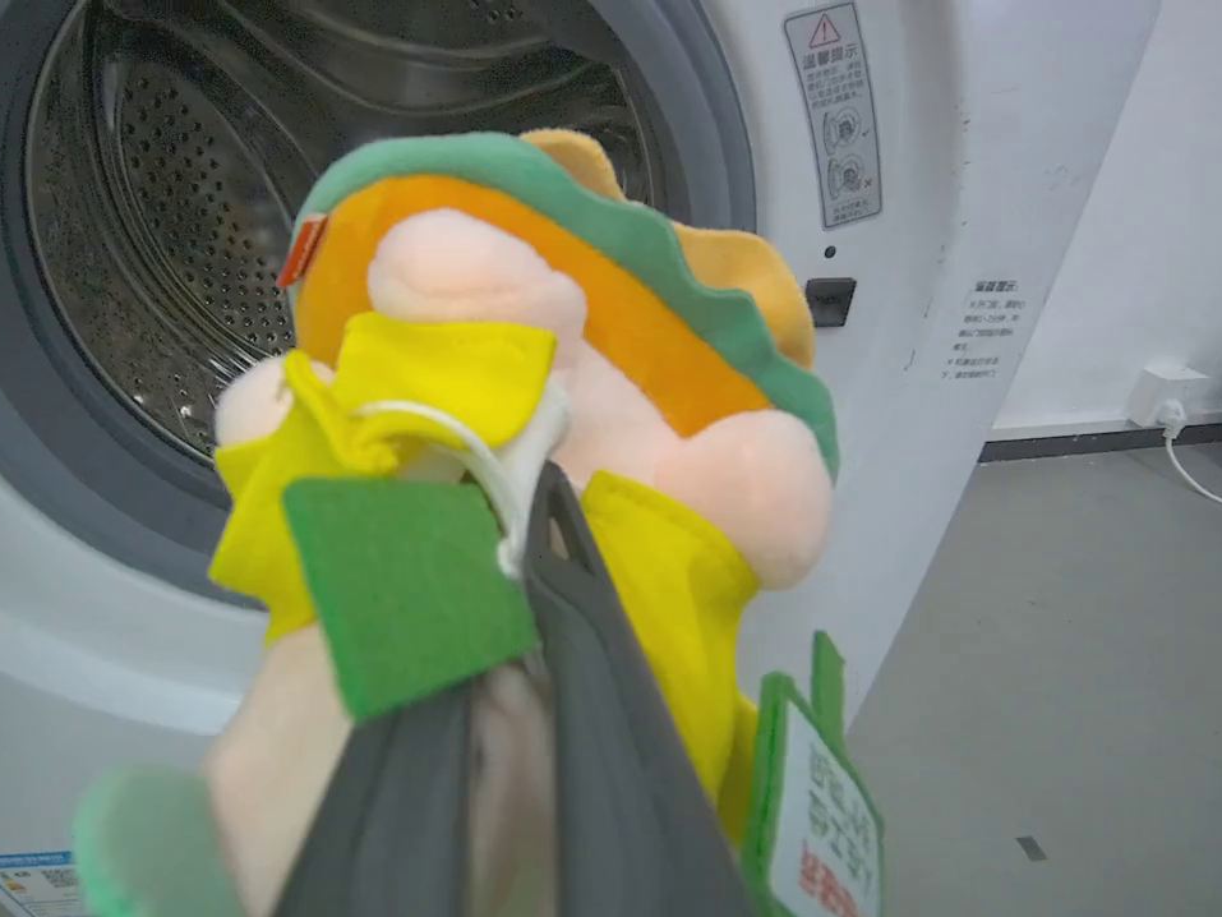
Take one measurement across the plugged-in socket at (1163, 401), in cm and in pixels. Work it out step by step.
True size ≈ 10.7 cm
Edges: (1151, 427), (1182, 365)
Size in the image = √((1182 − 1151)² + (427 − 365)²) = 69 px
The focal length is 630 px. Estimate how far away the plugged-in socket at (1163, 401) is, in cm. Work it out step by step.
Distance = focal length × true size / size in the image = 630 × 10.7 / 69 = 97.7 cm
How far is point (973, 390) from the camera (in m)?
0.286
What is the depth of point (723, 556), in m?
0.114
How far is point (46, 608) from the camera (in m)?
0.310
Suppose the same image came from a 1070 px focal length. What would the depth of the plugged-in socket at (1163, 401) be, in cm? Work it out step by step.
Distance = focal length × true size / size in the image = 1070 × 10.7 / 69 = 165.9 cm
